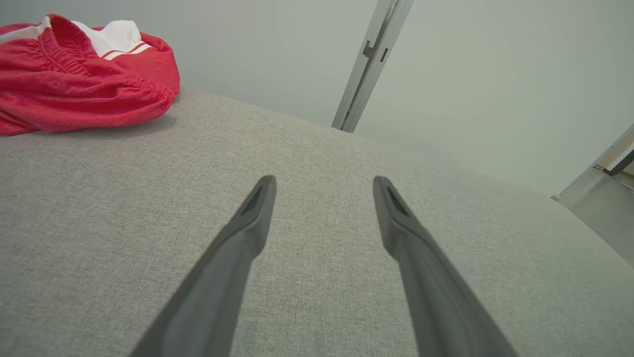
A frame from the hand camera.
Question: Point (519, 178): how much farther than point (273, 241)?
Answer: Roughly 70.7 cm

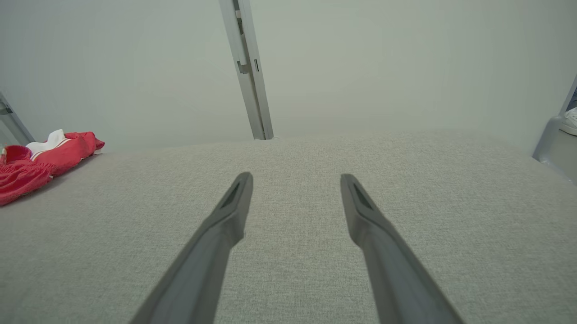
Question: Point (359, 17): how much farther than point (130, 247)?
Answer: Roughly 33.6 cm

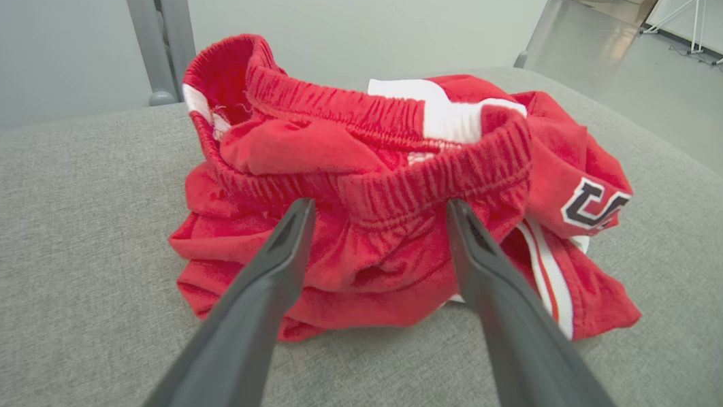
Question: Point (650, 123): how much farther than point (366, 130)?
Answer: Roughly 143.5 cm

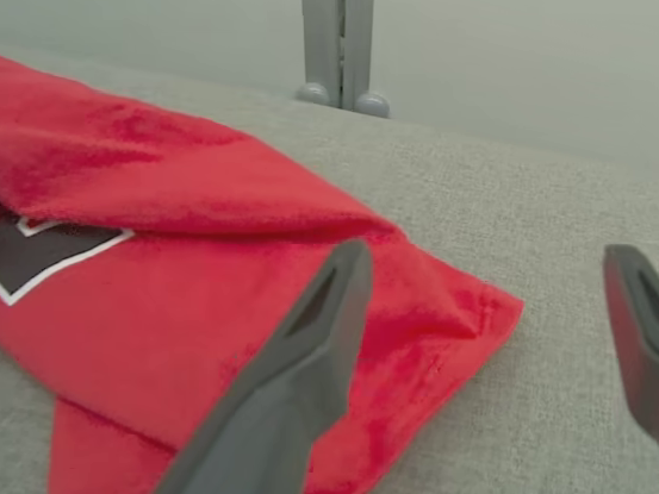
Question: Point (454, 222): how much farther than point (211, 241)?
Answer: Roughly 5.9 cm

